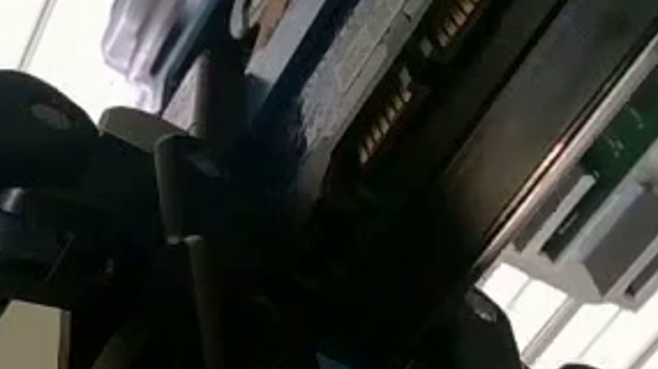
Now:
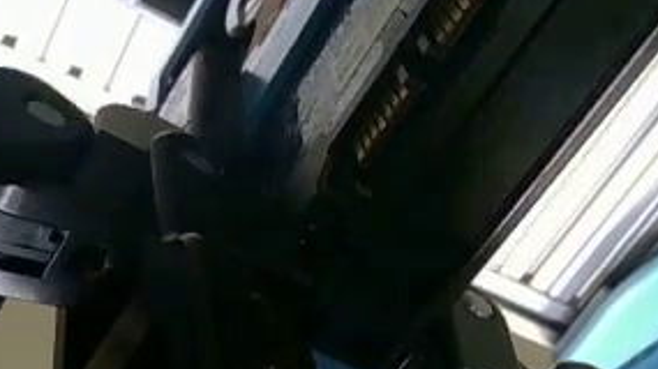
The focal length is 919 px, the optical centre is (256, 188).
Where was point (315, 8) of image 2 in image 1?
moved
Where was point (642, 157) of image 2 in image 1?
out of view
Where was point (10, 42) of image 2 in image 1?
out of view
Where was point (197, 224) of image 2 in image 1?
on the gripper
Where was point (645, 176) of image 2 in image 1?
out of view
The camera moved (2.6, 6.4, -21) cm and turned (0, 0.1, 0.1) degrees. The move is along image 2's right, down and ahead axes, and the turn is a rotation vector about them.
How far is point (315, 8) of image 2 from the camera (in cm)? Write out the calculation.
In image 1: it moved, so can't triangulate
Depth by eye ≈ 13.8 cm
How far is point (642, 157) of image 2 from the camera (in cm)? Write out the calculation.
In image 1: out of view, so can't triangulate
Depth by eye ≈ 55.3 cm
